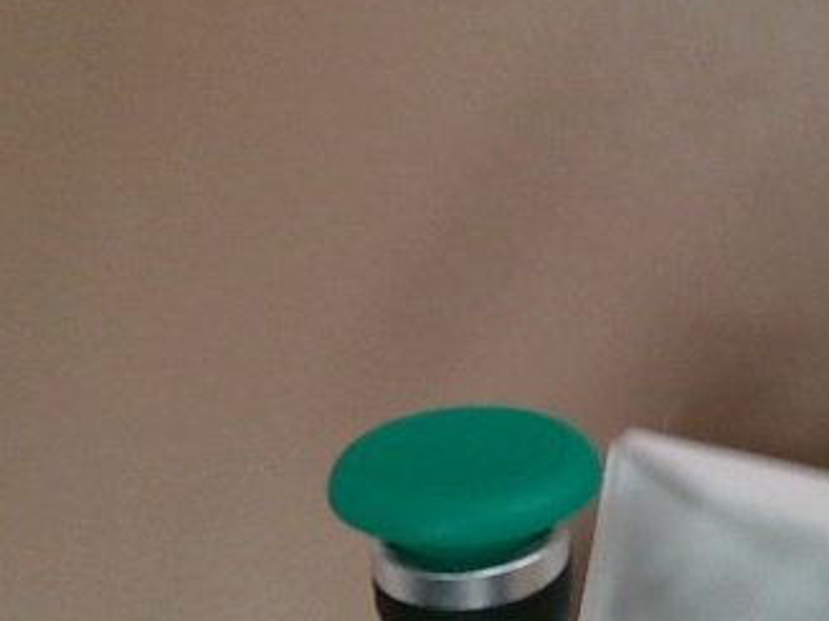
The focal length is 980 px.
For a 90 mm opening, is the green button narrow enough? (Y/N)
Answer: Y
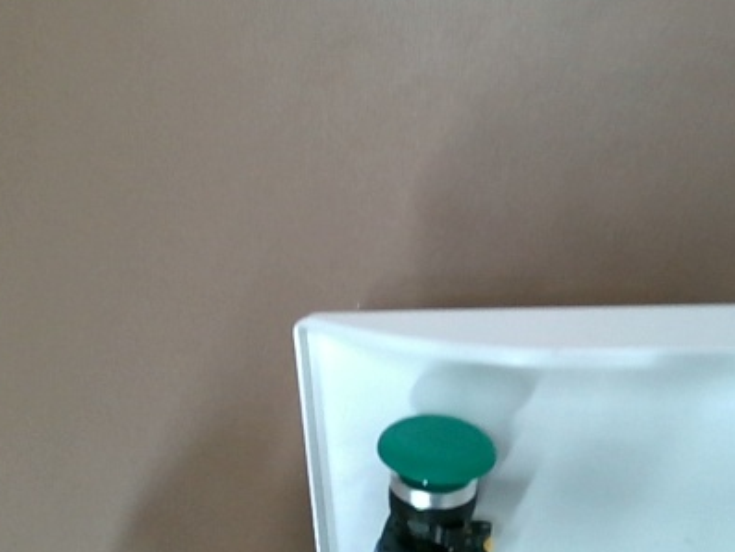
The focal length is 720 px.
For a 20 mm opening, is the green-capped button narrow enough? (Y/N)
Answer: N
